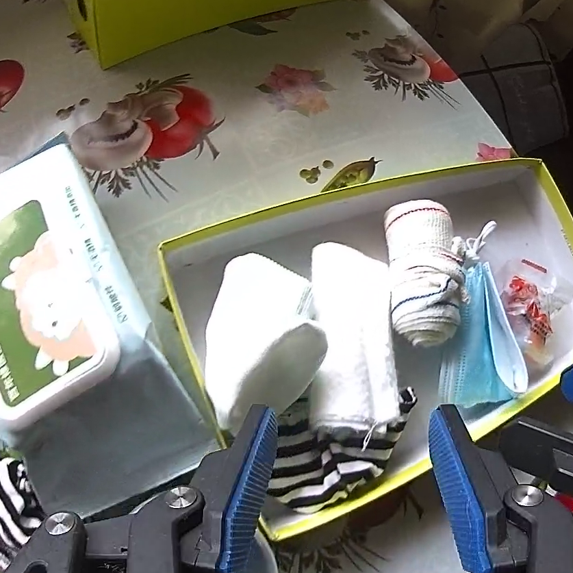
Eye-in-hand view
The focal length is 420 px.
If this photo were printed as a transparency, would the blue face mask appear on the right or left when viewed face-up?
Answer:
right
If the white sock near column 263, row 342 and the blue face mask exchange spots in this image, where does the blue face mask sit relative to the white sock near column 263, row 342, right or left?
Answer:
left
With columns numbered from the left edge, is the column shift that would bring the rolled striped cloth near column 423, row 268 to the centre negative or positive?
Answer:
negative
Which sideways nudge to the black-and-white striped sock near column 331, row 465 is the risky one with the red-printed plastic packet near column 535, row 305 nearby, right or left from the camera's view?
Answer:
right
